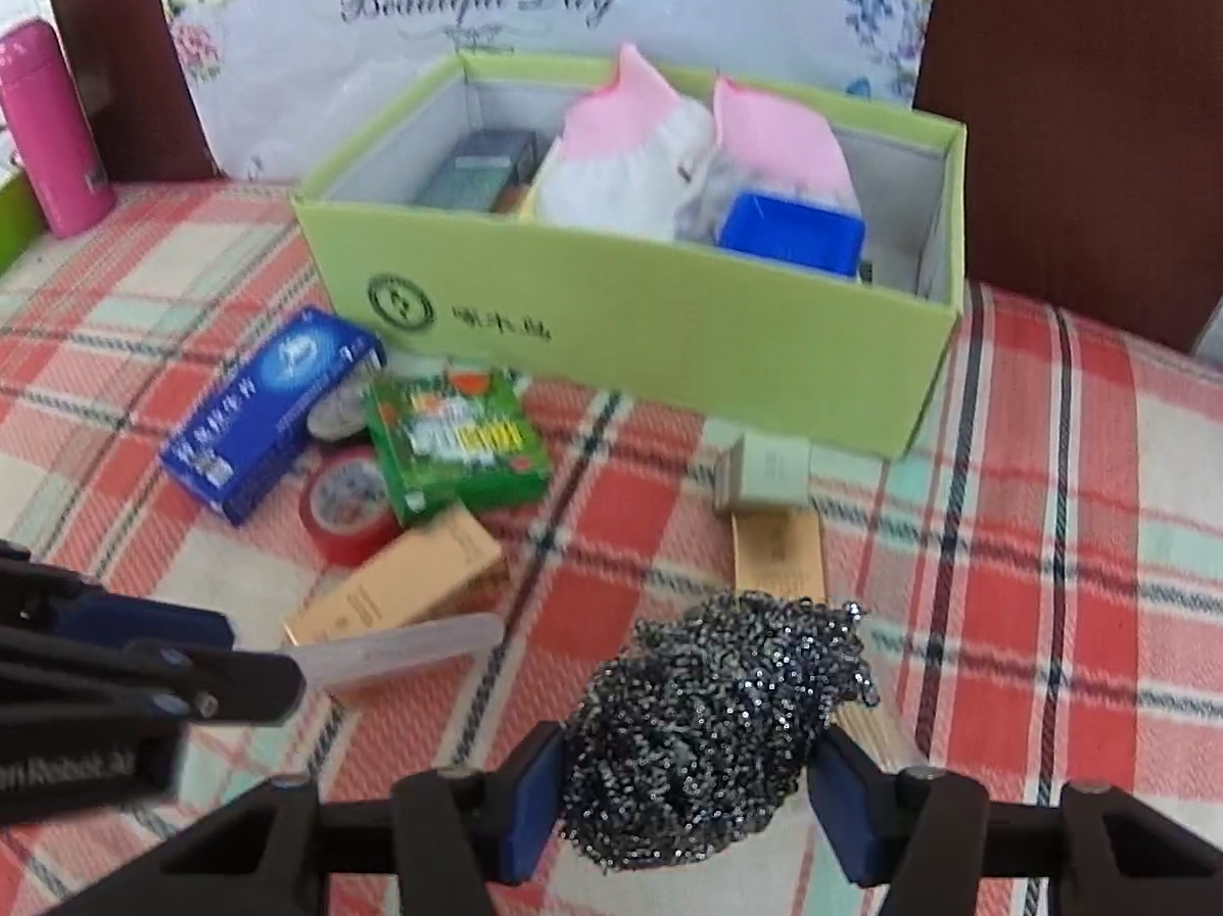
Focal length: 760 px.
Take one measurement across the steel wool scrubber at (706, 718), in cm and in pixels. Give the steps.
Actual size: about 6.3 cm
Endpoints: (585, 857), (811, 599)
Size in pixels = sqrt((811 - 585)^2 + (857 - 599)^2) = 343 px
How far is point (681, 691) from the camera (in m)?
0.128
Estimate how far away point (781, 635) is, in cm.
13.3
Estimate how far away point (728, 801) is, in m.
0.123
